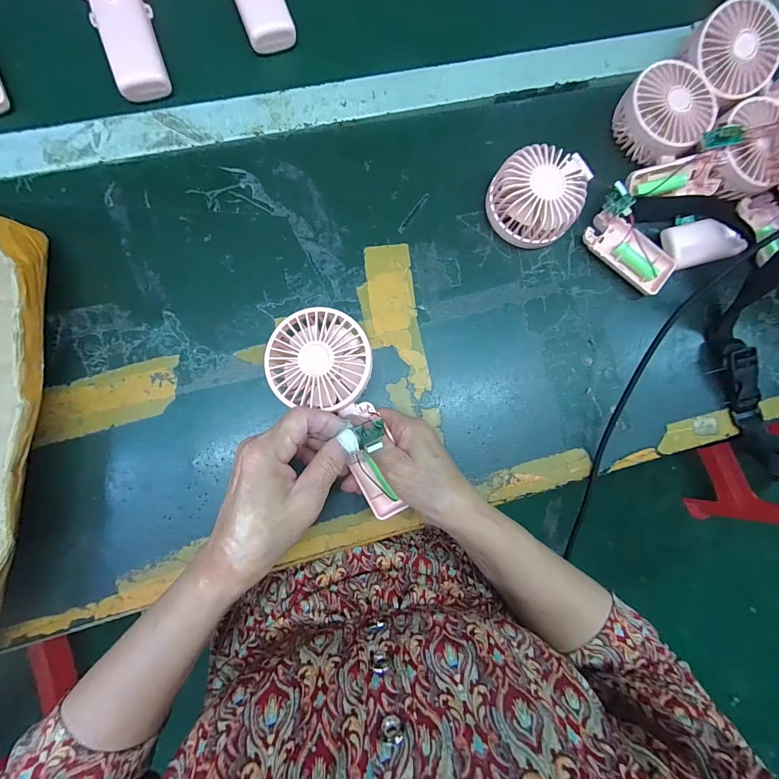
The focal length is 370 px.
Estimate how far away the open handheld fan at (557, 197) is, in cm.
35.9
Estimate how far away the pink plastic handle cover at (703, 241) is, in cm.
37.8
